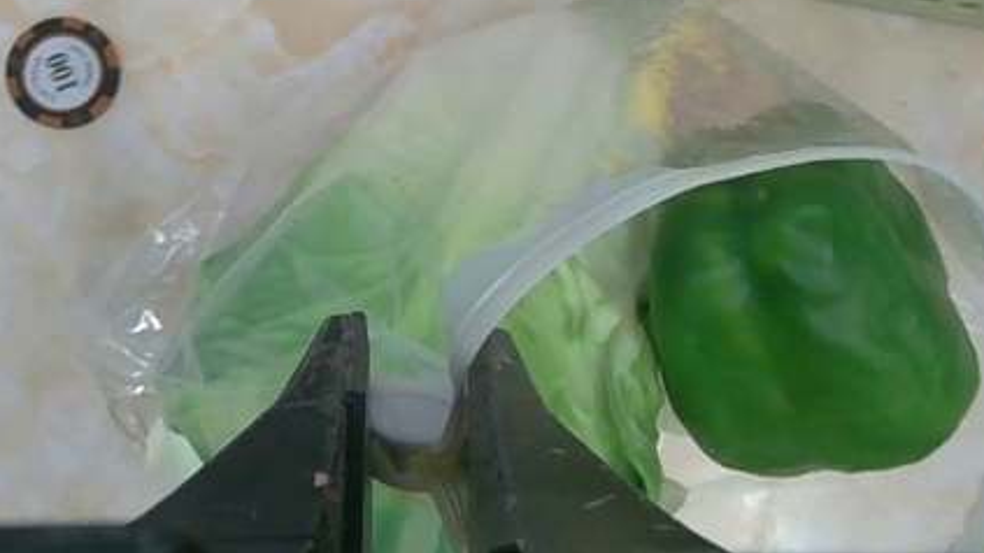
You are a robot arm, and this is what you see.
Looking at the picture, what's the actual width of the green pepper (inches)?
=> 2.6
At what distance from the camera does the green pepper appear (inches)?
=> 8.5
